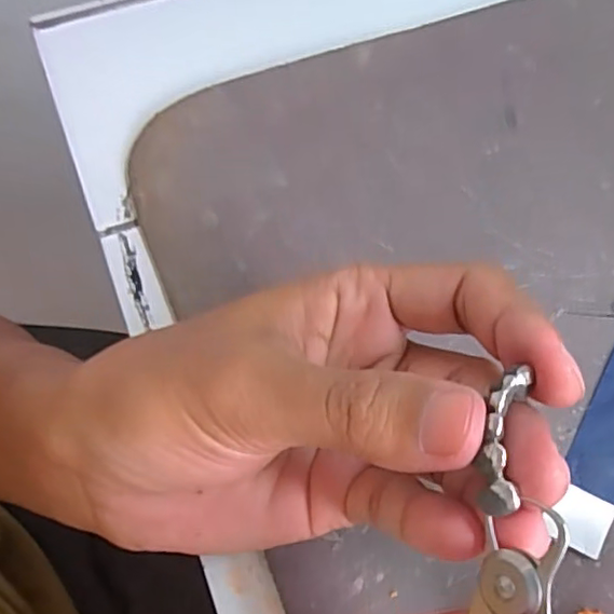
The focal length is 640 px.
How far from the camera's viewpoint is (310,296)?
0.568 ft

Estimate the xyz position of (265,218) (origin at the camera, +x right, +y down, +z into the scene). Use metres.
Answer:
(-0.014, -0.031, 0.245)

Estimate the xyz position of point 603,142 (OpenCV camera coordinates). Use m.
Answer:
(0.117, -0.064, 0.250)

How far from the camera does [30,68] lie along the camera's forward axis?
1.768ft

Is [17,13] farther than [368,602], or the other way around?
[17,13]

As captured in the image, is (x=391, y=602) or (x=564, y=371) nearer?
(x=564, y=371)

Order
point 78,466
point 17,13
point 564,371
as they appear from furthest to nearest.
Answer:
point 17,13 → point 78,466 → point 564,371

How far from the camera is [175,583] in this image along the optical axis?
1.362 ft

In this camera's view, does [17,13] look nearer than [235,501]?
No

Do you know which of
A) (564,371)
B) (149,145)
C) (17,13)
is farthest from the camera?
(17,13)

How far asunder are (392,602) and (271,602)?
37mm

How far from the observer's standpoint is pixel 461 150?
0.252 meters

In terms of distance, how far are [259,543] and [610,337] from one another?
13.8 centimetres

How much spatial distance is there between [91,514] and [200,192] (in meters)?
0.122

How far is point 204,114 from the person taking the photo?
0.858 ft

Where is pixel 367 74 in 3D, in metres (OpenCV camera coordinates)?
(0.025, -0.090, 0.266)

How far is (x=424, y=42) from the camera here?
0.896 ft

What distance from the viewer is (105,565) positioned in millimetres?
427

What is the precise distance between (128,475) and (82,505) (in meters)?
0.033

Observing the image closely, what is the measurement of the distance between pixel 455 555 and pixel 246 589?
0.093 m

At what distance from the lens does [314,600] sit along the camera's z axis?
0.185 meters

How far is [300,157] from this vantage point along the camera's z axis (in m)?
0.254

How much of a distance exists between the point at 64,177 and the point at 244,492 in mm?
505
